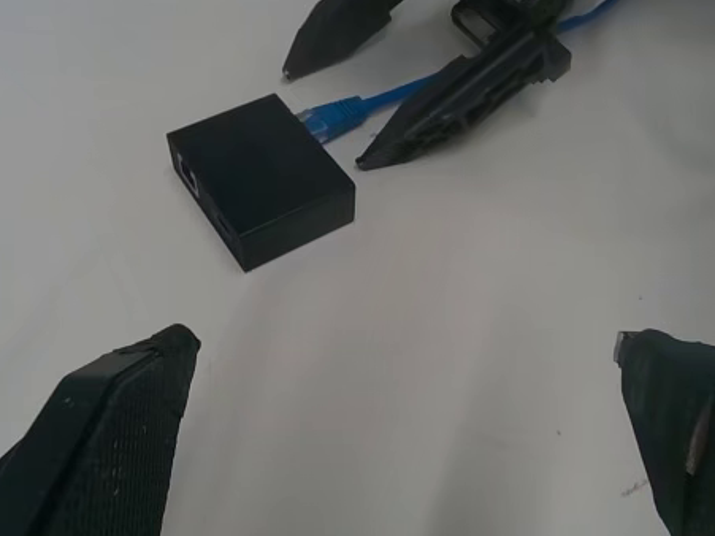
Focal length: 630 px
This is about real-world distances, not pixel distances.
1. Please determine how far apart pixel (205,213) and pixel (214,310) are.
39 mm
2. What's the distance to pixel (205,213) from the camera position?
218 mm
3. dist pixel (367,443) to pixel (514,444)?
42 mm
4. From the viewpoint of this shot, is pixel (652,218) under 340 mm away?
yes
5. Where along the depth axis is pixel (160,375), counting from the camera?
87 mm
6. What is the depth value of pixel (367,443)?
172 mm
